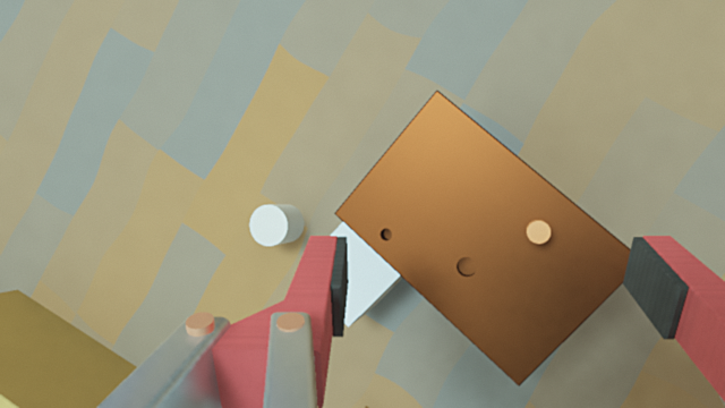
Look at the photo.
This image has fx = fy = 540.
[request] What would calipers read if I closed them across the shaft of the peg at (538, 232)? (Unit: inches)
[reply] 0.3
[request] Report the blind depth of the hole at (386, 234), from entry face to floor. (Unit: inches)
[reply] 0.2
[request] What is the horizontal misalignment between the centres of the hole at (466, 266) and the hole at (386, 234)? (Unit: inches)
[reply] 1.1
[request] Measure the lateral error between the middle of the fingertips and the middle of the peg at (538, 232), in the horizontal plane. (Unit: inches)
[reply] 0.5
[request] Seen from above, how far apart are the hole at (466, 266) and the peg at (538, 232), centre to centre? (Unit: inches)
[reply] 1.0
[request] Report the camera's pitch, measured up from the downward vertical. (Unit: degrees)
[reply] 17
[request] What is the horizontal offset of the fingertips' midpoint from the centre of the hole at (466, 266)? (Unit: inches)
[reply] 0.5
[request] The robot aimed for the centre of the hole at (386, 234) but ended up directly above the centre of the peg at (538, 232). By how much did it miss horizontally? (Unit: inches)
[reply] 1.9
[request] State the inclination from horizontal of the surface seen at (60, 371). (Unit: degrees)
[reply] 90
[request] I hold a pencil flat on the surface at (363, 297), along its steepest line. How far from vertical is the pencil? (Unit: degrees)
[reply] 90
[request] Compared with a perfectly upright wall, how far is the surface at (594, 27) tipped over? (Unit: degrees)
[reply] 90
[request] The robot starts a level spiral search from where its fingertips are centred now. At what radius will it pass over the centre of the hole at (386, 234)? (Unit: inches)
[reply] 1.4
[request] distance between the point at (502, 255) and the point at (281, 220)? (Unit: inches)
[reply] 4.6
